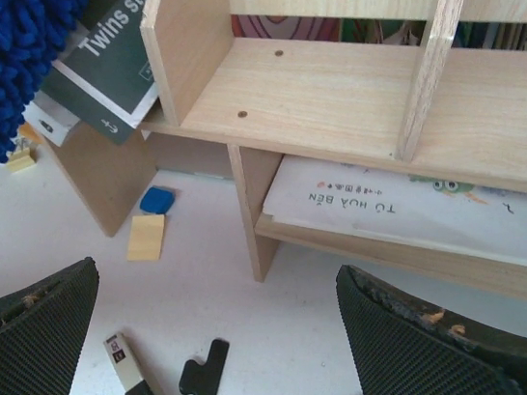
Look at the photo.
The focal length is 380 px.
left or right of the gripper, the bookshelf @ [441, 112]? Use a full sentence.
Relative to the end effector, the bookshelf @ [441, 112] falls on the right.

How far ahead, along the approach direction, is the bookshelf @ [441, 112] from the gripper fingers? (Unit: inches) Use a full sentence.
The gripper's remaining advance to be level with the bookshelf @ [441, 112] is 7 inches.

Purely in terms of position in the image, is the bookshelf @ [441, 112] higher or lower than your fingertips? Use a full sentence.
The bookshelf @ [441, 112] is higher in the image.

